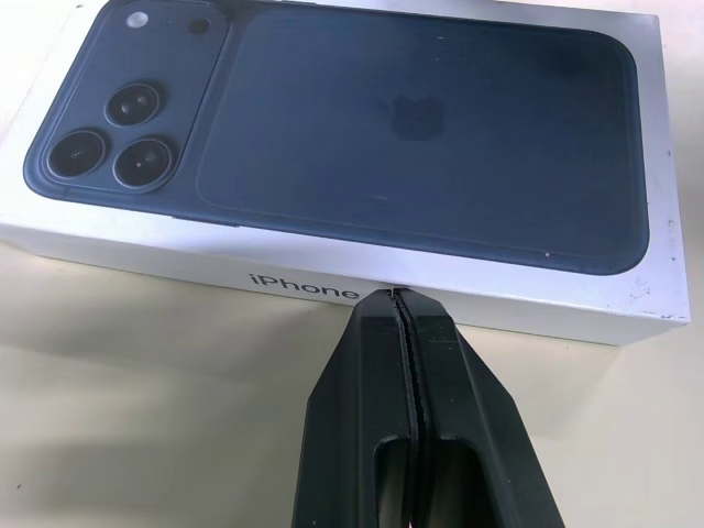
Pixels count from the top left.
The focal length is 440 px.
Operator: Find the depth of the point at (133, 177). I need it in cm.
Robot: That's 10.6 centimetres.
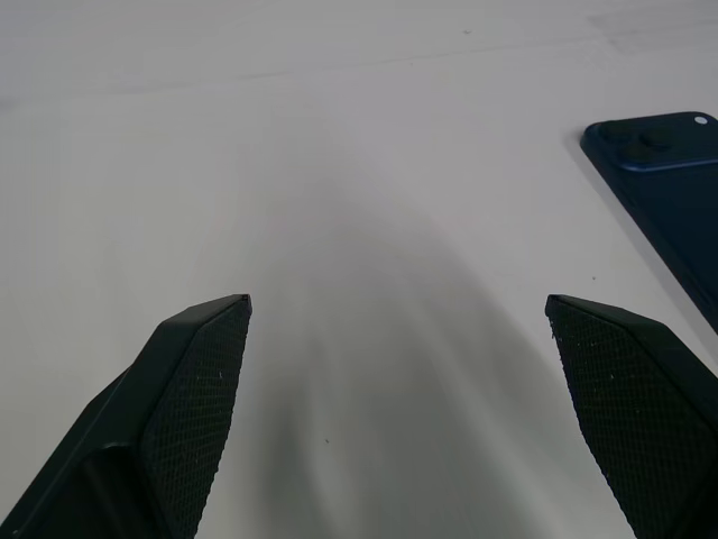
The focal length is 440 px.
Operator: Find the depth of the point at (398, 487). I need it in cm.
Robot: That's 12.6 centimetres.
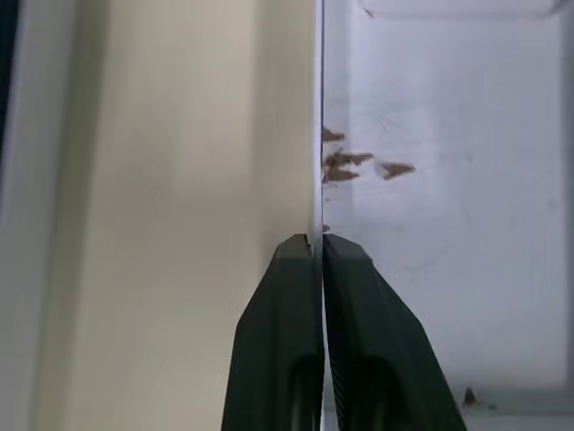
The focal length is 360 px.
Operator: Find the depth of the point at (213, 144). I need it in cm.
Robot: That's 11.8 centimetres.
